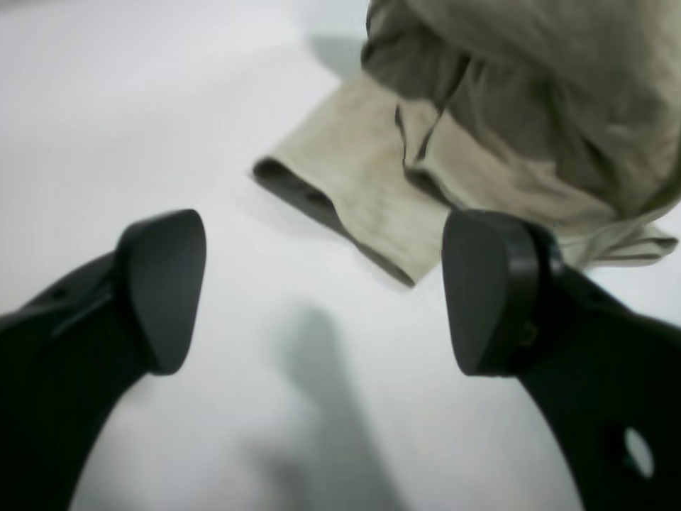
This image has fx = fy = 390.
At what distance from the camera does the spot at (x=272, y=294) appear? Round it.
22 cm
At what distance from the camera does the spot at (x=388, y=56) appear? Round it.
32 cm
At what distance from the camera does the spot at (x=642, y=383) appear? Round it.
6 cm
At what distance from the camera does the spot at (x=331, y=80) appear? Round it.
32 cm
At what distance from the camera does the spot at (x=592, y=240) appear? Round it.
23 cm
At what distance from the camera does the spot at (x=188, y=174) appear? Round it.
25 cm
